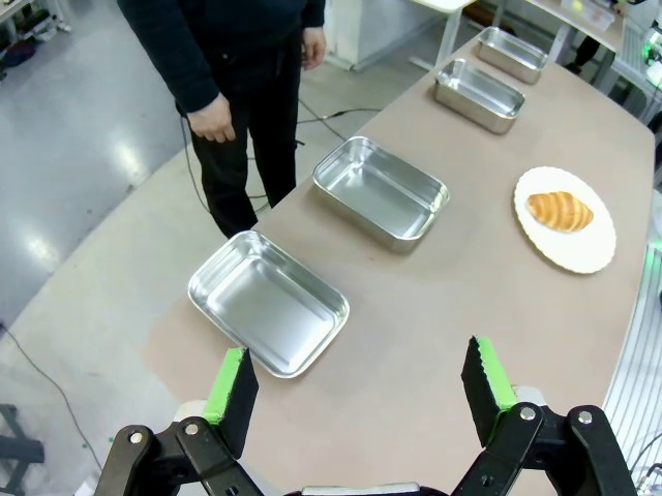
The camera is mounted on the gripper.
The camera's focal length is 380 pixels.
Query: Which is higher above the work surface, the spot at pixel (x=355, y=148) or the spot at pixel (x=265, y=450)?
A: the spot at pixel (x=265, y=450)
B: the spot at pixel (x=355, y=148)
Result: B
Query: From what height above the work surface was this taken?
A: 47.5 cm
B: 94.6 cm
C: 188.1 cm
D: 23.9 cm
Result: A
